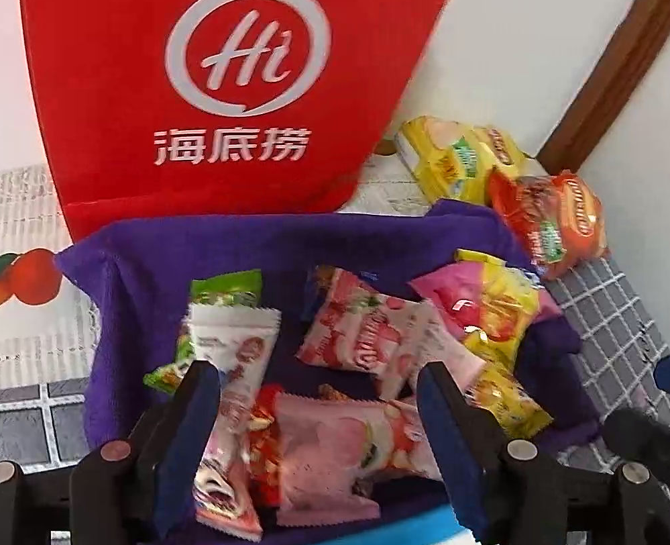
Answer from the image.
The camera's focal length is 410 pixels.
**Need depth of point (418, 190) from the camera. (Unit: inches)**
Approximately 16.4 inches.

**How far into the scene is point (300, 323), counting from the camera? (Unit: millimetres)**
Roughly 277 millimetres.

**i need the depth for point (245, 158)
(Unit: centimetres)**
The depth is 24.8 centimetres.

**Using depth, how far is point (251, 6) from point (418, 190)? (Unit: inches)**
It's about 11.4 inches.

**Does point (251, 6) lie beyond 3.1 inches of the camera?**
Yes

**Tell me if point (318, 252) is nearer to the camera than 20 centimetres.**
No

